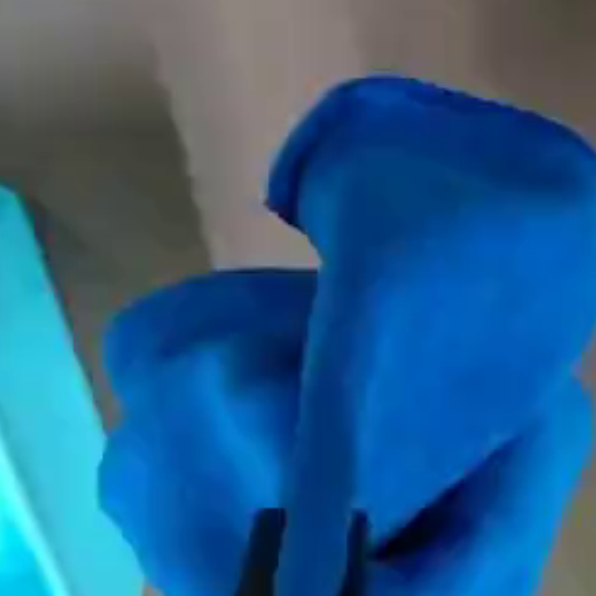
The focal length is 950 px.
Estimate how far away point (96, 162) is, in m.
0.385
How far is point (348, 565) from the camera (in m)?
0.130
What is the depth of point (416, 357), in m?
0.162
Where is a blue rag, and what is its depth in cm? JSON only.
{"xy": [396, 384], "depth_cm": 16.0}
